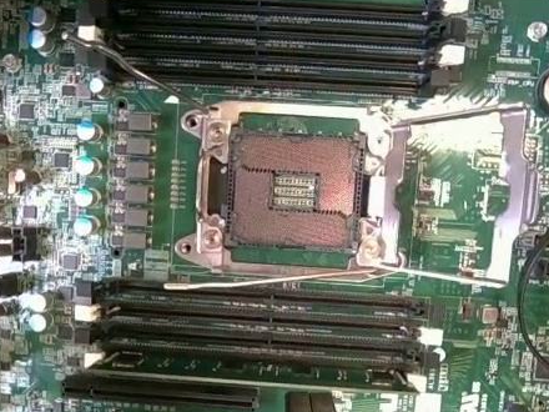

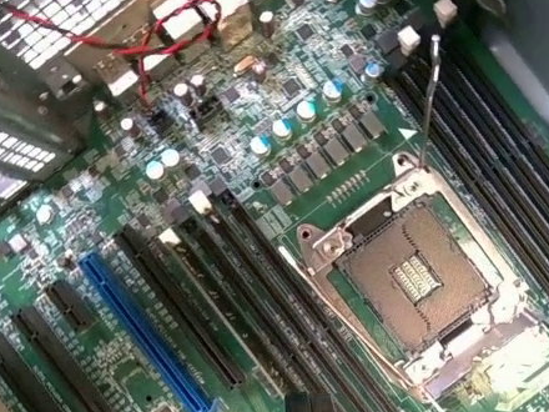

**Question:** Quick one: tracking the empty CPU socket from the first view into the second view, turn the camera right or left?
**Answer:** right

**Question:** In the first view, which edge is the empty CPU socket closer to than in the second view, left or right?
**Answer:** left

